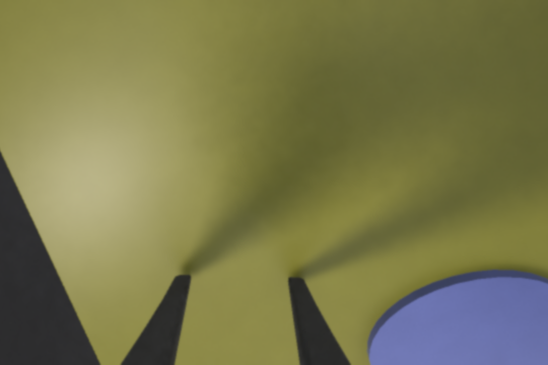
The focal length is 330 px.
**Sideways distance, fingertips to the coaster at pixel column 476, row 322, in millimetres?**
right: 103

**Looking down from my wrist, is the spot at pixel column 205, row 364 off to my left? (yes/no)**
yes

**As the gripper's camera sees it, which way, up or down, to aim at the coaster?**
down

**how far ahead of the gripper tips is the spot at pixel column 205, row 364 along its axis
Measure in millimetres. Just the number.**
6

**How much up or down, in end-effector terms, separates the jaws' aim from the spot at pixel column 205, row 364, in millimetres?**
down: 64

